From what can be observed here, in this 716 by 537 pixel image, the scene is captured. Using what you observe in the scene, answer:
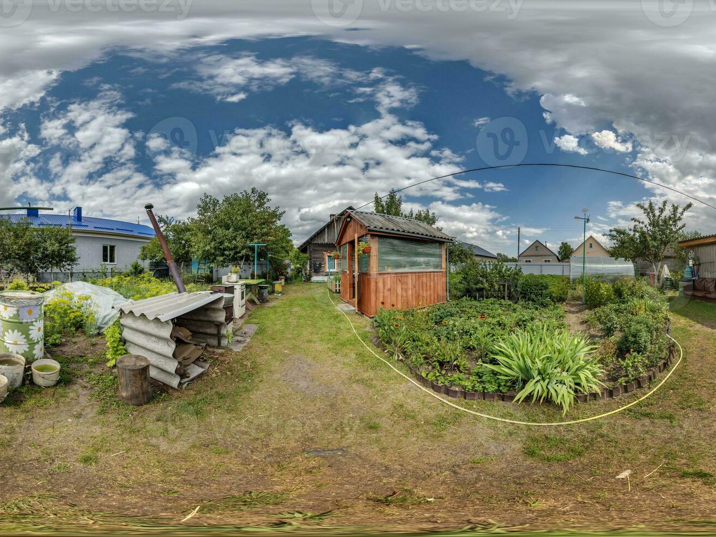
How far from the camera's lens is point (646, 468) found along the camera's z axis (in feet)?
16.9

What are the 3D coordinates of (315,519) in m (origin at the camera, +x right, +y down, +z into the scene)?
(-0.28, 1.56, 2.77)

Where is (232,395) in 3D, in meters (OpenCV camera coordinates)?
(-2.05, 2.06, 6.98)

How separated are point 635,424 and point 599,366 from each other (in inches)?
58.6

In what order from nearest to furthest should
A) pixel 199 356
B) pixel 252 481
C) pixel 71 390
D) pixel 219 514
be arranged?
pixel 219 514
pixel 252 481
pixel 71 390
pixel 199 356

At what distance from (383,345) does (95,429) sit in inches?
217

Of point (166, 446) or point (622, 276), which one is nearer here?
point (166, 446)

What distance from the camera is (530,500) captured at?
13.5ft

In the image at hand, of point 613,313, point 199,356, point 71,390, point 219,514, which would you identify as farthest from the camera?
point 613,313

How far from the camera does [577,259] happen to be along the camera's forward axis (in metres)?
17.6

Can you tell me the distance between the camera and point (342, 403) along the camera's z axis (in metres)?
6.95

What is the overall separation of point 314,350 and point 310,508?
19.2ft

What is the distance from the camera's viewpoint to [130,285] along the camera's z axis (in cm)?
1381

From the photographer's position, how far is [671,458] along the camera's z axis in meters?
5.43

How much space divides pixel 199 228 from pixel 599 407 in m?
19.6

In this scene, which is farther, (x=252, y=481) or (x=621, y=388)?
(x=621, y=388)

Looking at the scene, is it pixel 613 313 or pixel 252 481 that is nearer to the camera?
pixel 252 481

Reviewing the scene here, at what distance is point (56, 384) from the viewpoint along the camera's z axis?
6.61 m

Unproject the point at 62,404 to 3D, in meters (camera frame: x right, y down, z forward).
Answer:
(-4.42, 2.03, 6.12)

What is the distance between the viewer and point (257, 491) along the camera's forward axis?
4.22 metres

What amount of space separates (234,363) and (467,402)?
167 inches

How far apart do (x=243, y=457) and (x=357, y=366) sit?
11.5ft

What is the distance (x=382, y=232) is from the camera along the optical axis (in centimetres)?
1278
